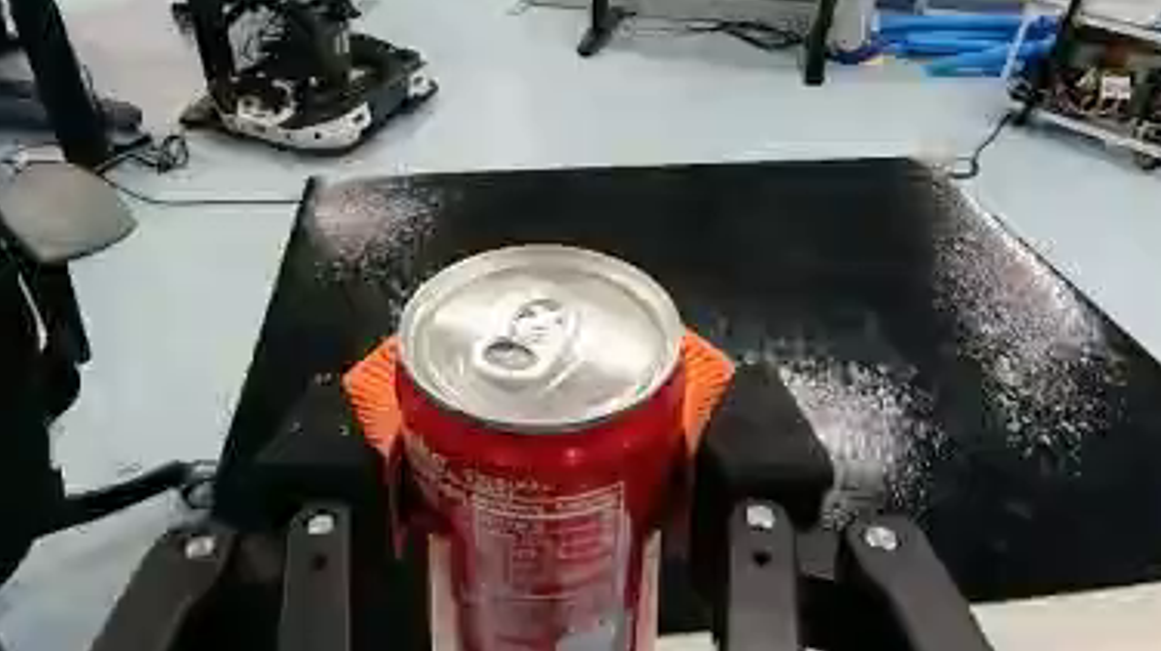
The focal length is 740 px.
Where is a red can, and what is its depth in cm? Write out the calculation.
Pixel: (535, 350)
Endpoints: (418, 493), (668, 493)
Size in the image = 668 - 418 = 250 px
Physical size ~ 4.7 cm
Distance from the camera = focal length * physical size / size in the image = 740 * 4.7 / 250 = 13.9 cm
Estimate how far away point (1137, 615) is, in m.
0.266
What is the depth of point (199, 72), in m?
2.713
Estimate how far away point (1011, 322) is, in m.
0.406
